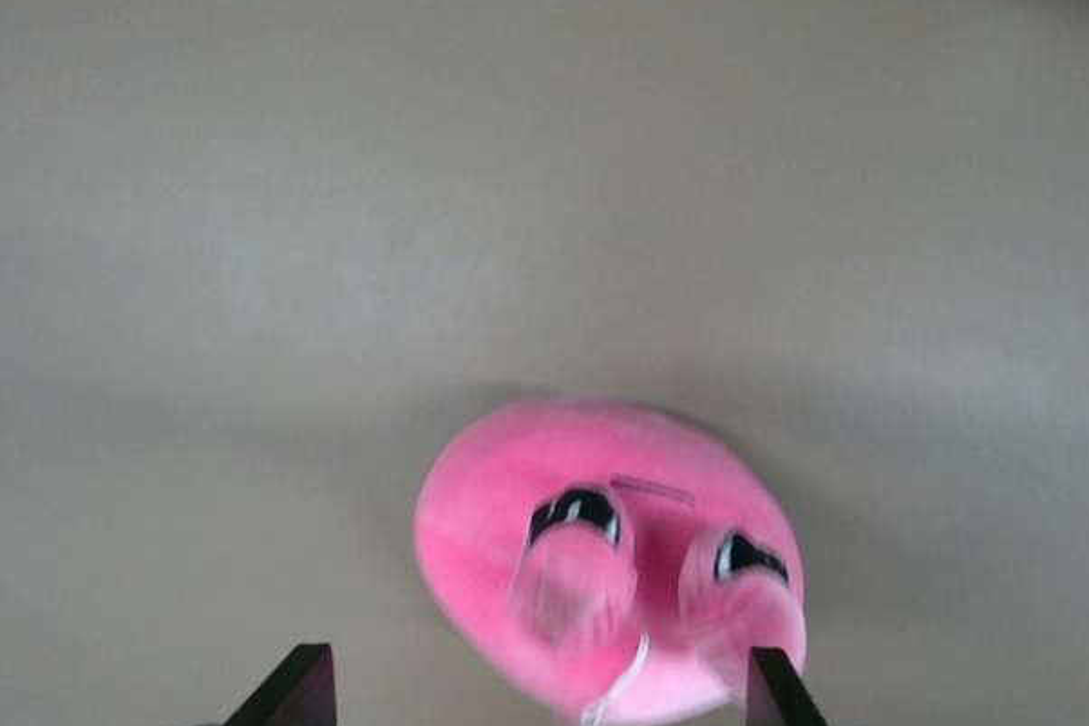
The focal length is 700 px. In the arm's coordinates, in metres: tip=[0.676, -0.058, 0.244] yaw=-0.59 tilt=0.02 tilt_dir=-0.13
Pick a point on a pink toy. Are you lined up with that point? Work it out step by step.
Pink toy: at (601, 545)
Spot straight below the gripper: (549, 603)
Offset right in the picture ≈ 0.017 m
Offset up in the picture ≈ 0.018 m
Picture right, in the arm's axes = (cos(yaw), sin(yaw)) = (cos(-0.59), sin(-0.59)) = (0.831, -0.556)
Picture up, in the arm's axes = (-sin(yaw), cos(yaw)) = (0.556, 0.831)
Move = offset right · picture right + offset up · picture up = 0.017 · (0.831, -0.556) + 0.018 · (0.556, 0.831) = (0.024, 0.006) m
New position = tip + move = (0.676, -0.058) + (0.024, 0.006) = (0.700, -0.052) m
Length of the move = √(0.024² + 0.006²) = 0.025 m
Lined up (within 0.02 m)? 0.025 ≥ 0.02, so no
